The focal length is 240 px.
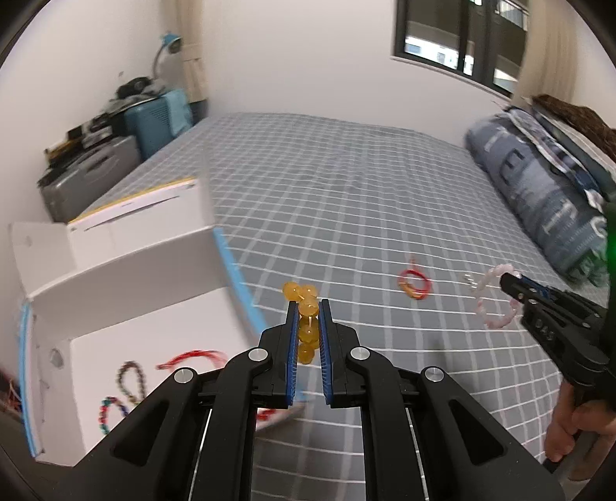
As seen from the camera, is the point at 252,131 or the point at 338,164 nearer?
the point at 338,164

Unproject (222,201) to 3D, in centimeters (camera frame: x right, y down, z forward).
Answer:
(-21.7, -12.4, 56.9)

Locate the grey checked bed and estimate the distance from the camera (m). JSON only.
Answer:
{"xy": [348, 199], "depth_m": 0.610}

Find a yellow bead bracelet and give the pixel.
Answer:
[305, 308]

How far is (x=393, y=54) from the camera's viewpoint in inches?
30.83

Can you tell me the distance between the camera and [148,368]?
0.243 m

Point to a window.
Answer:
(461, 31)

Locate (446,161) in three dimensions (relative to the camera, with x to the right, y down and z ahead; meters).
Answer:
(0.595, -0.383, 0.858)

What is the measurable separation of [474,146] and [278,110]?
3.294 ft

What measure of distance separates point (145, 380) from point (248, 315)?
20.1 centimetres

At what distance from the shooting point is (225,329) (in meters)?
0.307

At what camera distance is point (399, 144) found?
36.35 inches

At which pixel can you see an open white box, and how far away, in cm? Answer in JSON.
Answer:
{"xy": [126, 277], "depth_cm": 24.8}

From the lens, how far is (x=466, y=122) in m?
0.896

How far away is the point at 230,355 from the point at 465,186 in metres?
0.937

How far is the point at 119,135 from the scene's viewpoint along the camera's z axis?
28.15 inches

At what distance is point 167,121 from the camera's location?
86.6 cm

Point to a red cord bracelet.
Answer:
[414, 283]

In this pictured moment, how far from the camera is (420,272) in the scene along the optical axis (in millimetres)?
411

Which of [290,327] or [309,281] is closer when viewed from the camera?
[290,327]

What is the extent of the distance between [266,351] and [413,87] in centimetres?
124.8

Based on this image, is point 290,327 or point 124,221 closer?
point 290,327
